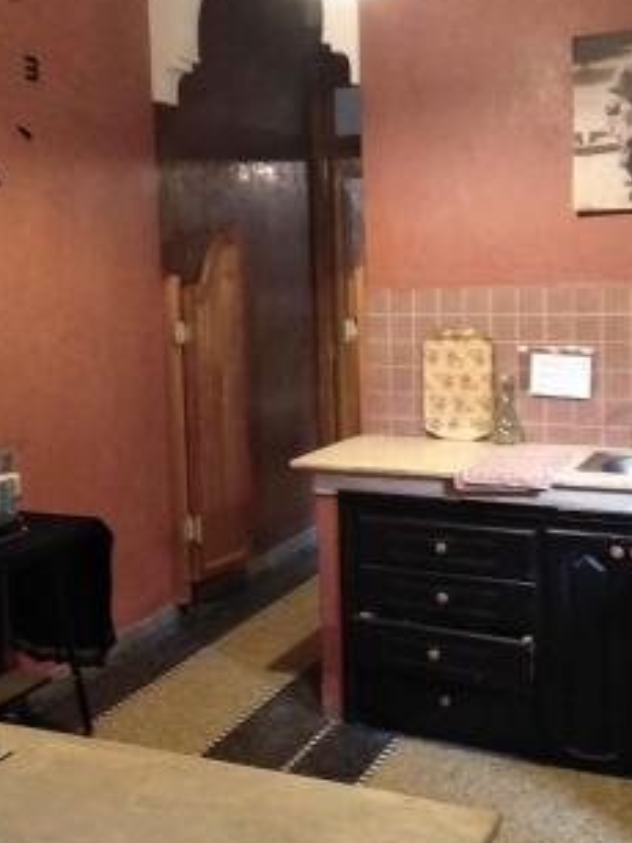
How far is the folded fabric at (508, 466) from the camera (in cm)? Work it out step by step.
Endpoints: (460, 469), (570, 468)
True span ≈ 31.3 cm
Span in the image = sqrt((570 - 460)^2 + (469 - 468)^2) = 110 px
Focal length ≈ 1070 px
Distance = focal length * true span / span in the image = 1070 * 31.3 / 110 = 304.5 cm
